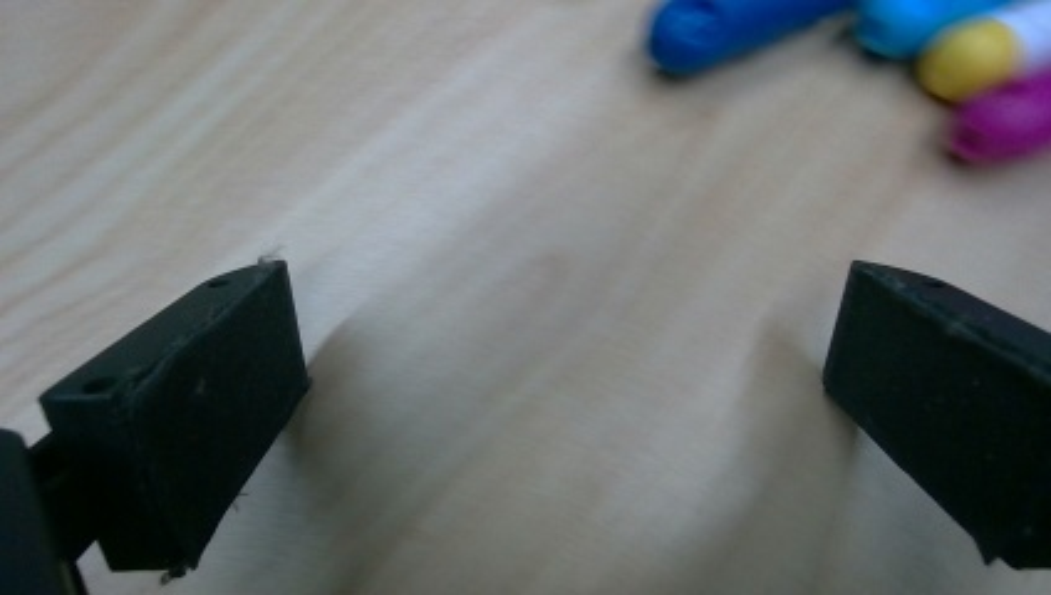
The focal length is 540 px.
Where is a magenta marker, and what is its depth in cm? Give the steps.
Pixel: (1002, 127)
Opposite edges: (993, 91), (1015, 156)
Size in pixels = √((1015 − 993)² + (156 − 91)²) = 69 px
Actual size ≈ 1.4 cm
Depth = focal length × actual size ÷ size in pixels = 540 × 1.4 ÷ 69 = 11.0 cm
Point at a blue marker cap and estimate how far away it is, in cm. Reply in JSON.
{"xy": [705, 30], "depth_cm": 10.9}
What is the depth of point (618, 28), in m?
0.124
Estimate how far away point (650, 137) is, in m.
0.113
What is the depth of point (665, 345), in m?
0.097
